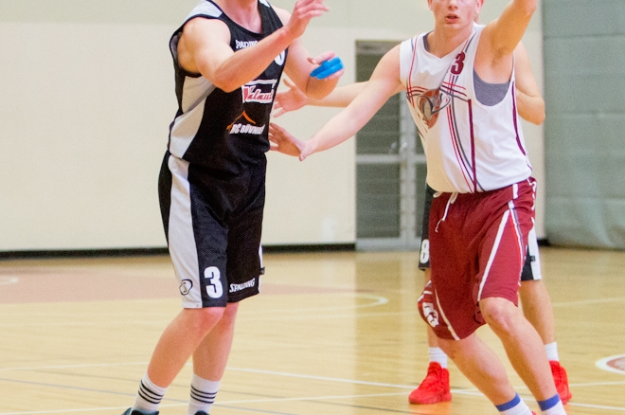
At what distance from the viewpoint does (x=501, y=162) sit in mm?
9522

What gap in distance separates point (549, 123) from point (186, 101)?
2656 centimetres

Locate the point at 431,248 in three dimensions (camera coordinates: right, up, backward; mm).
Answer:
(433, -150, -9787)

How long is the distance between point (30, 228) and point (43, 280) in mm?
4863

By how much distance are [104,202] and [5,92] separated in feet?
6.02

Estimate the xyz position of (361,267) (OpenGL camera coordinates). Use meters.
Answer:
(0.53, -0.65, -29.04)

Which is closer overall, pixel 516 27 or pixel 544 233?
pixel 516 27

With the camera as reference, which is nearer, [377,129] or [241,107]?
[241,107]

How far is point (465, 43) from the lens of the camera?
377 inches

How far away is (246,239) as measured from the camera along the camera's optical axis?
29.6 ft

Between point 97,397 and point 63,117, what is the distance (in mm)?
18565

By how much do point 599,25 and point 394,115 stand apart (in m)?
2.94

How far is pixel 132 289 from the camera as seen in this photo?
79.7 ft

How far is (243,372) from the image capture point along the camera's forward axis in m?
14.4

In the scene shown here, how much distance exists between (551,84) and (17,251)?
7764 millimetres

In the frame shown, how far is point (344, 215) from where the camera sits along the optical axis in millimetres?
33376

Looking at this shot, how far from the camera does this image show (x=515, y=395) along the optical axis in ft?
32.0

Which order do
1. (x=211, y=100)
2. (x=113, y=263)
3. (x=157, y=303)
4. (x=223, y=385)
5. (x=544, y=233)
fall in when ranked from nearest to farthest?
(x=211, y=100) < (x=223, y=385) < (x=157, y=303) < (x=113, y=263) < (x=544, y=233)

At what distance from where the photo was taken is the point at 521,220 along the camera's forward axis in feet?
31.3

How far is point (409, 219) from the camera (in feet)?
114

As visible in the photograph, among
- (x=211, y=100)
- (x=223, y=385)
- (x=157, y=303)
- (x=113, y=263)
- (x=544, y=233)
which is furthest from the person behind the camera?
(x=544, y=233)

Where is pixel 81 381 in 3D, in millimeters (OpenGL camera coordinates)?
(-1173, -884, -13715)

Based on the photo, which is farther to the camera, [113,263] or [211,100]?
[113,263]
